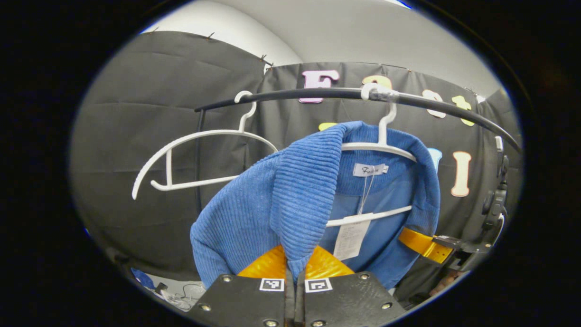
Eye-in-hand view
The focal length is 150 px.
### Tell me how far into the scene point column 262, row 105 sits, measured from the camera. No need to be exact. Don't use digits.
one hundred sixteen centimetres

### is there a blue jacket here
Return a boolean.
true

### the depth at point column 170, row 139? No need to be exact. Don't use digits.
sixty-eight centimetres

### Locate the black rail with one point. It may not be in the frame, in which case answer none.
column 285, row 95

